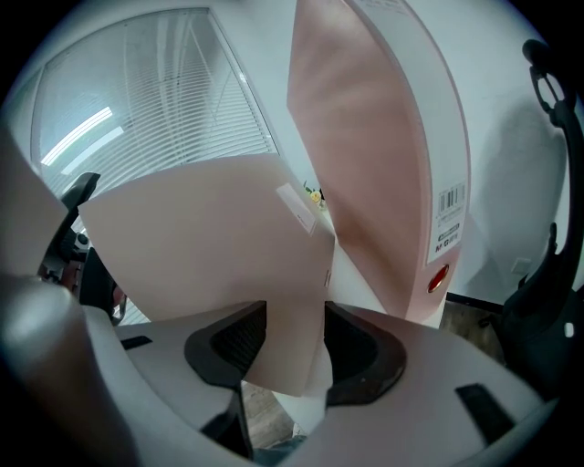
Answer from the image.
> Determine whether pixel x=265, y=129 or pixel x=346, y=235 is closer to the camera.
Closer: pixel x=346, y=235
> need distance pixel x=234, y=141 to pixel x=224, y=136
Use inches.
They're about 2.1 inches apart.
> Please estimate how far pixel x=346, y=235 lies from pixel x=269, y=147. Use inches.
My estimate is 24.5 inches.
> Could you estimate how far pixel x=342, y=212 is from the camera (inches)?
I'd say 7.9 inches.
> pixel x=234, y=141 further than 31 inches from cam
No
